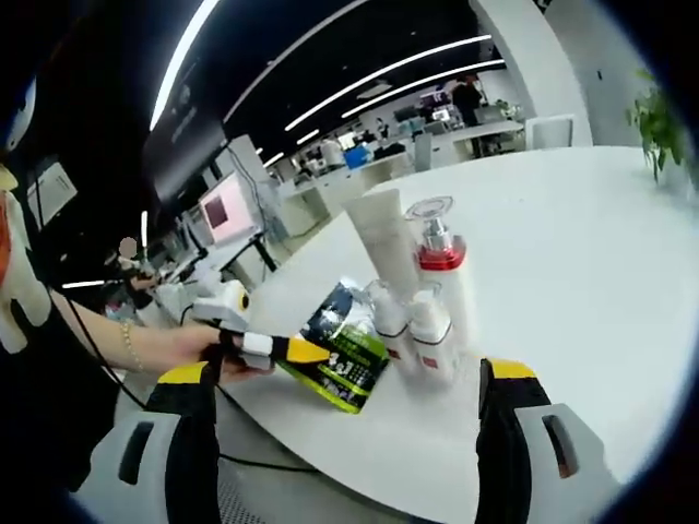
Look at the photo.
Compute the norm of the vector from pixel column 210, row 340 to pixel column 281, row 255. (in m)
Approximately 3.430 metres
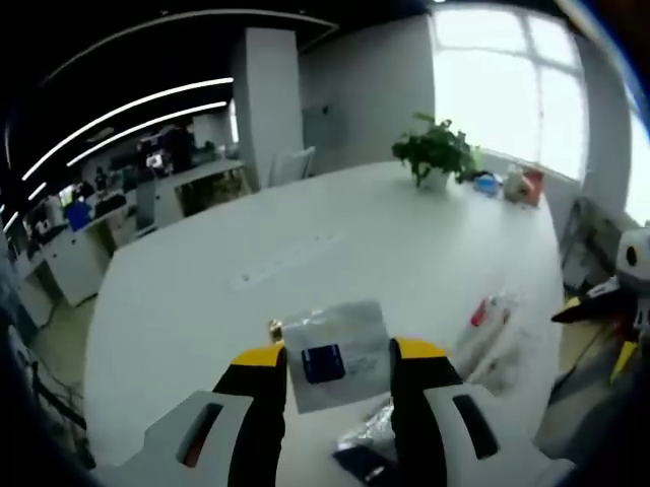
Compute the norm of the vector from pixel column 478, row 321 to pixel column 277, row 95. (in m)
Approximately 2.999 metres
